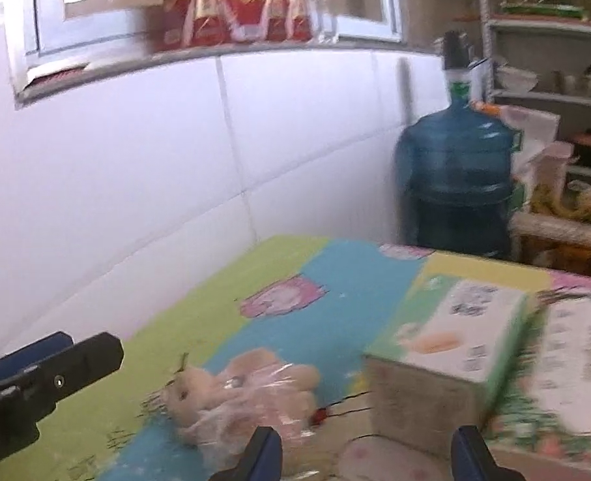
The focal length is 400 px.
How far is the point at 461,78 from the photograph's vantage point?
840mm

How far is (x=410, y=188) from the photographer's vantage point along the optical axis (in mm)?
997

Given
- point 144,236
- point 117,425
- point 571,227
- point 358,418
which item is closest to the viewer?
point 358,418

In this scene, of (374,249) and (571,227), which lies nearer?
(374,249)

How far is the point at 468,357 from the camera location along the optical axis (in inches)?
6.57

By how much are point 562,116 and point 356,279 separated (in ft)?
6.381

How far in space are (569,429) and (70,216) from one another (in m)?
0.419

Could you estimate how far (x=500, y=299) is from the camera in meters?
0.200

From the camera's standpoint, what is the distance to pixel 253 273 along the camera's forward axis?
463 mm

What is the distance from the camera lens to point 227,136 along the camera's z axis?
511 mm

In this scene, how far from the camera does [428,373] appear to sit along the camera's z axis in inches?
6.64

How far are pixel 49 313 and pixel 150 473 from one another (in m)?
0.200

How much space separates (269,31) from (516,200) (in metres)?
0.916

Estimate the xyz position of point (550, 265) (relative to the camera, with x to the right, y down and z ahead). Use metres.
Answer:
(0.615, 0.038, 0.833)

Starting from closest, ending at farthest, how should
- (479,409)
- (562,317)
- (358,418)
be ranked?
(479,409) < (562,317) < (358,418)

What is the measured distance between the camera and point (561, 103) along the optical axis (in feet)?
5.422

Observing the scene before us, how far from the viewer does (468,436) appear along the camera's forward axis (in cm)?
9.3

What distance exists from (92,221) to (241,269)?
0.616ft

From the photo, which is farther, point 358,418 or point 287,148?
point 287,148

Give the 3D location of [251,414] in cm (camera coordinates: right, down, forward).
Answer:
(-2.6, 8.9, 19.5)

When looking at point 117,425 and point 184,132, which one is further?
point 184,132

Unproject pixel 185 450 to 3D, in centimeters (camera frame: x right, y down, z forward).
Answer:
(-7.9, 13.3, 23.3)

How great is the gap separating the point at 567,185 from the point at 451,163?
2.319 feet
